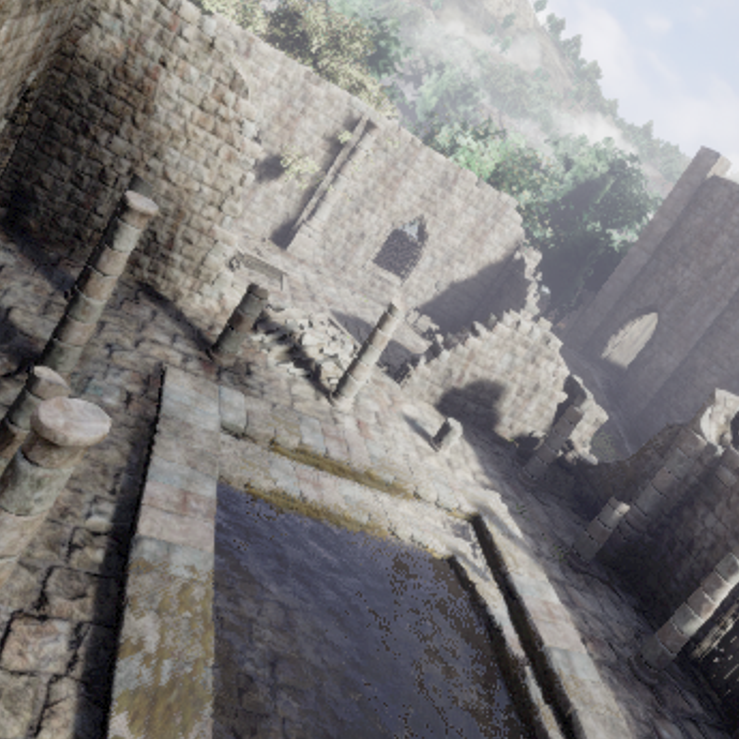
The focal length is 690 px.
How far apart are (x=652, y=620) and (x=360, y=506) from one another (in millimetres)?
9029

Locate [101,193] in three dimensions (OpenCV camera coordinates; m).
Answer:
(-6.79, -4.58, 17.80)

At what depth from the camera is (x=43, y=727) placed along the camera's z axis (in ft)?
27.2

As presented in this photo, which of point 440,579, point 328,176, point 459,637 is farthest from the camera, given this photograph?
point 328,176

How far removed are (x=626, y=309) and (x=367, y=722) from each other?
93.2 feet

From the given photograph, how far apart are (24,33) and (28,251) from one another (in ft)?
20.8

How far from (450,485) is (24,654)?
442 inches

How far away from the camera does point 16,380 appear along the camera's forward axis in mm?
13025

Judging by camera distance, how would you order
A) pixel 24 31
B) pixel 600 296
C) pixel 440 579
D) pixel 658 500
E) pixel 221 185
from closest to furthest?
pixel 24 31, pixel 440 579, pixel 221 185, pixel 658 500, pixel 600 296

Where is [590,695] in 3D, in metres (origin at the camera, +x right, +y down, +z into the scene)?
(4.28, 6.16, 13.56)

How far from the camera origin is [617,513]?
18089mm

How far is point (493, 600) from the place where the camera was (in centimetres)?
1573

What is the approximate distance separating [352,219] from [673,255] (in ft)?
54.5

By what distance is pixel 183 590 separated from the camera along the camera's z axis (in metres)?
10.4

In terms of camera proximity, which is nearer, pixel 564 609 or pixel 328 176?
pixel 564 609

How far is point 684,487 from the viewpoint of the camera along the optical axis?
19102mm

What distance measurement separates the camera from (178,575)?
10651 mm

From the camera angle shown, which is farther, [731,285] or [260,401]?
[731,285]

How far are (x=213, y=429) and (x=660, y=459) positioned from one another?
1352cm

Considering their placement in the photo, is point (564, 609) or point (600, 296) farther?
point (600, 296)

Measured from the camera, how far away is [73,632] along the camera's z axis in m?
9.40

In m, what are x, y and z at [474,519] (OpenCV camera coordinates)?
(2.73, 3.72, 17.75)

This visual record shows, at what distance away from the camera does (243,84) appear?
17.1m
